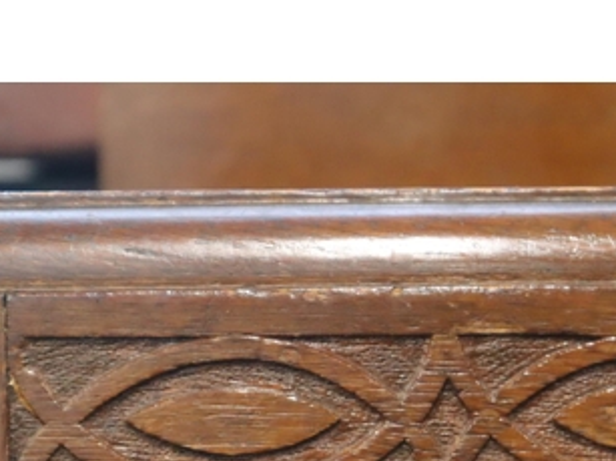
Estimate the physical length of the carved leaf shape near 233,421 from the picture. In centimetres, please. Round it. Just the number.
5

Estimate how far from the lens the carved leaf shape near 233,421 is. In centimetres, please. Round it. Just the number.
34

